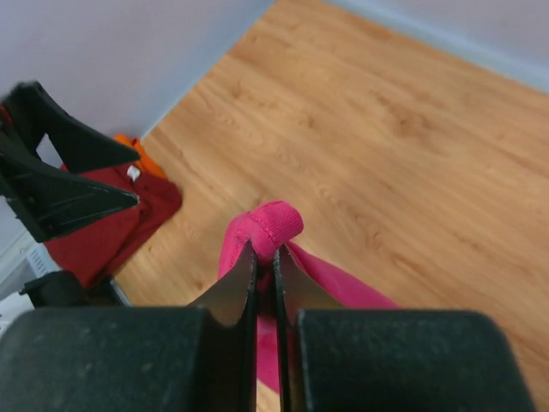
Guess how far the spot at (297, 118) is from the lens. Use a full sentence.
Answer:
From where the picture was taken, the spot at (297, 118) is about 62.3 centimetres away.
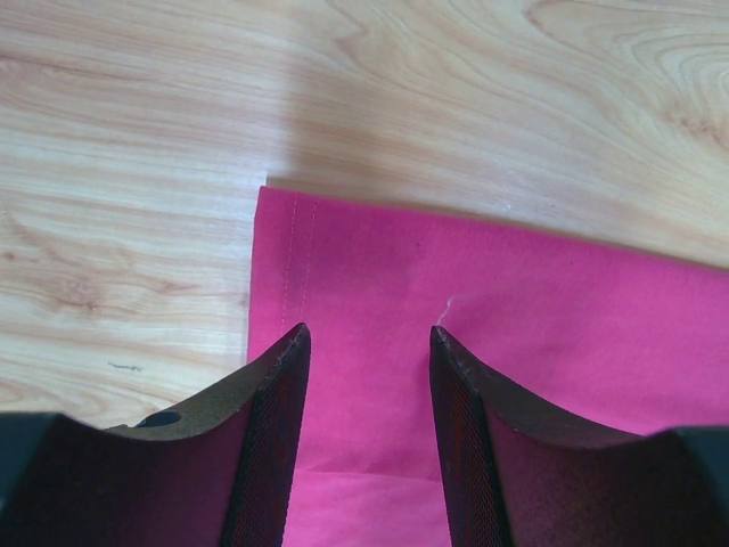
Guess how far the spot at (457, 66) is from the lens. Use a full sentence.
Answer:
From where the picture was taken, the spot at (457, 66) is about 14.2 centimetres away.
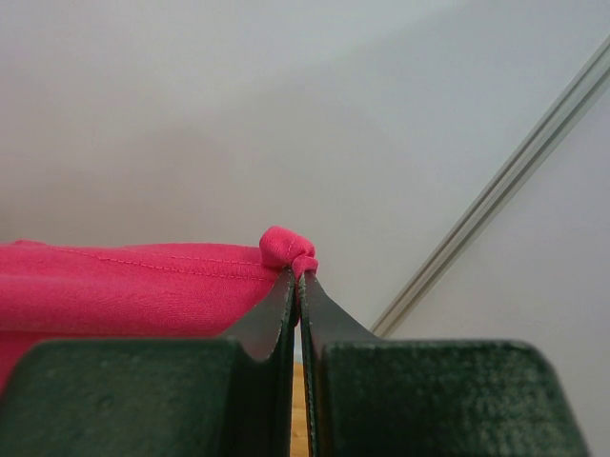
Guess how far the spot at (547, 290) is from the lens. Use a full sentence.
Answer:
From where the picture was taken, the spot at (547, 290) is about 46.5 centimetres away.
